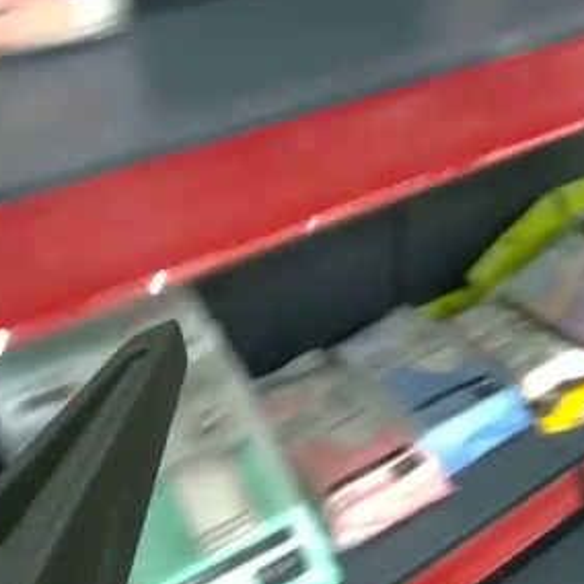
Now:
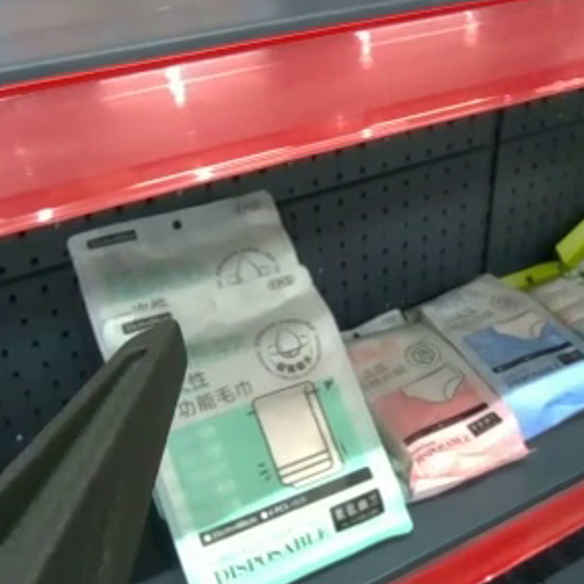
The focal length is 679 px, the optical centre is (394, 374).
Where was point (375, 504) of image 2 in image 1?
[301, 561]
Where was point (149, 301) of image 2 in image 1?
[46, 373]
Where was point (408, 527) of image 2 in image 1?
[336, 580]
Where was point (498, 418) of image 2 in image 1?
[419, 458]
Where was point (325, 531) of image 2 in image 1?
out of view
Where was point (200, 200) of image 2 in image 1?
hidden
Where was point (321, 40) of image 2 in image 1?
[172, 167]
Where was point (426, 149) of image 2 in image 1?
hidden
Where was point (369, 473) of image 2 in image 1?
[292, 531]
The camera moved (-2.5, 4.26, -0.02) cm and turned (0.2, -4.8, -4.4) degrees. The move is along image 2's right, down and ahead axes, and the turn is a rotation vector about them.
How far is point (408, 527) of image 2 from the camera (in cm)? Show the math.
Match in image 1: (336, 580)
Lens distortion: small
Corrected for the turn = (336, 580) rotated by (-0.2, 4.8, 4.4) degrees = (377, 579)
Shift in y = 579 - 527 = 52 px
Pixels from centre = 579 - 374 = 205 px
Depth = (focal length × move down - pixels from centre × move ahead) / shift = (679 × 4.26 - 205 × (-0.02)) / 52 = (2892.54 - (-4.1)) / 52 = 2896.64 / 52 = 55.7 cm
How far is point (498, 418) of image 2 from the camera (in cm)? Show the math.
Match in image 1: (419, 458)
Lens distortion: small
Corrected for the turn = (419, 458) rotated by (-0.2, 4.8, 4.4) degrees = (470, 465)
Shift in y = 465 - 418 = 47 px
Pixels from centre = 465 - 374 = 91 px
Depth = (focal length × move down - pixels from centre × move ahead) / shift = (679 × 4.26 - 91 × (-0.02)) / 47 = (2892.54 - (-1.82)) / 47 = 2894.36 / 47 = 61.6 cm
